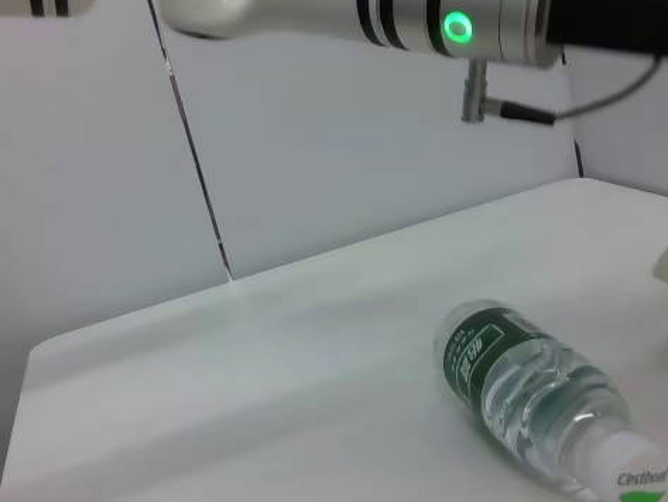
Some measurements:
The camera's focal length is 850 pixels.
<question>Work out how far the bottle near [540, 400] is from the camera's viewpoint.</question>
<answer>Approx. 15.6in.</answer>
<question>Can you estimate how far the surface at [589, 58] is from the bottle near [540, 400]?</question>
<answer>Approx. 21.9in.</answer>
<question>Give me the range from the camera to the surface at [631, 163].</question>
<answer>Approx. 33.1in.</answer>
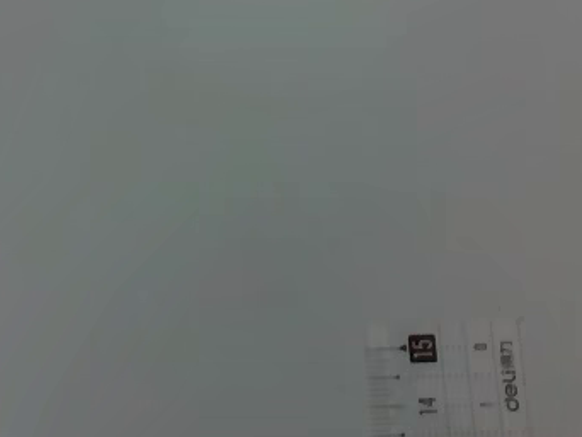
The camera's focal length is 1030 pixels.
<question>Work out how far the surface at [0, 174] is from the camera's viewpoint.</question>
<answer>Approx. 16.3in.</answer>
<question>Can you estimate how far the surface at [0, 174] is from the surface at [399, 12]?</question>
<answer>Approx. 6.8in.</answer>
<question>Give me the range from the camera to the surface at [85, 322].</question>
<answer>Approx. 16.4in.</answer>
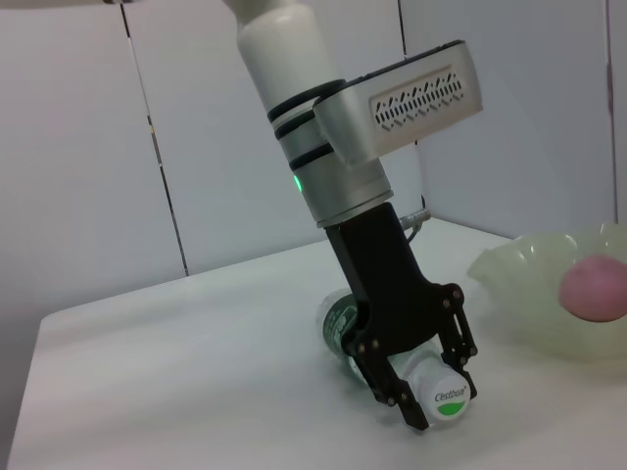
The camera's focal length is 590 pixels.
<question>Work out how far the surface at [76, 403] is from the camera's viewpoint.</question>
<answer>Approx. 20.9in.</answer>
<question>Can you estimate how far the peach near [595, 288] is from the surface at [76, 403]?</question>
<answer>Approx. 18.1in.</answer>
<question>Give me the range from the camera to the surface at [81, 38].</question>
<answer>Approx. 29.7in.</answer>
